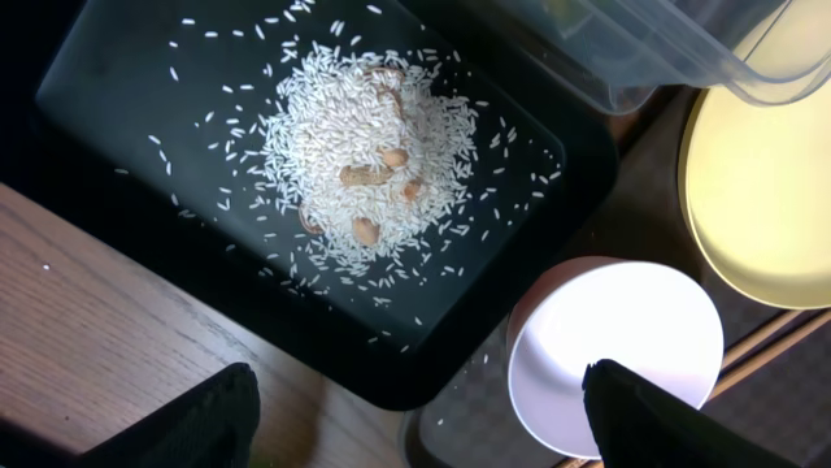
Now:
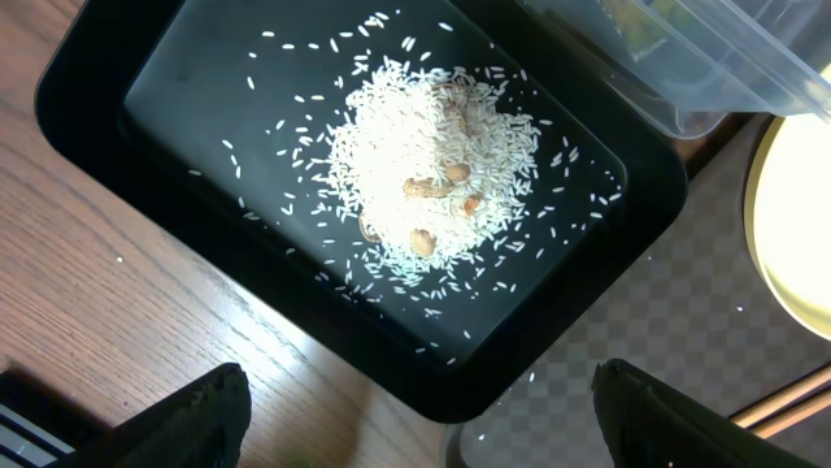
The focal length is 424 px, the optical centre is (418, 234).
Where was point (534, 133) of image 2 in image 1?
[471, 115]
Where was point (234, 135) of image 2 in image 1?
[161, 130]
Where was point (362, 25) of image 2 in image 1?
[288, 10]
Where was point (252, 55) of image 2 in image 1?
[173, 44]
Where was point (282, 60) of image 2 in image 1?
[205, 49]
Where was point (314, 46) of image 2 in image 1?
[239, 33]
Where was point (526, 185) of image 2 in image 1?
[466, 167]
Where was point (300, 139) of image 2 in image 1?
[232, 131]
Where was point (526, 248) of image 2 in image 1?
[471, 231]
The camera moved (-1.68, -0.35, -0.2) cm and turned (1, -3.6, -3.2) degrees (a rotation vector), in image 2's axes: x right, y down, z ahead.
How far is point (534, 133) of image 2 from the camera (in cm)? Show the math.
Same point in image 1: (471, 115)
Lens distortion: small
Without the rotation = (471, 115) rotated by (-1, 3.6, 3.2) degrees = (504, 126)
Parallax in x = 504 - 534 = -30 px
Pixels from centre = 504 - 418 = 86 px
Depth = (focal length * move right - pixels from centre * move ahead) / parallax = (424 * (-1.68) - 86 * (-0.2)) / (-30) = (-712.32 - (-17.2)) / (-30) = -695.12 / (-30) = 23.2 cm
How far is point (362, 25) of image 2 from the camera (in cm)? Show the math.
Same point in image 1: (288, 10)
Lens distortion: small
Without the rotation = (288, 10) rotated by (-1, 3.6, 3.2) degrees = (330, 17)
Parallax in x = 330 - 362 = -32 px
Pixels from centre = 330 - 418 = -88 px
Depth = (focal length * move right - pixels from centre * move ahead) / parallax = (424 * (-1.68) - (-88) * (-0.2)) / (-32) = (-712.32 - 17.6) / (-32) = -729.92 / (-32) = 22.8 cm
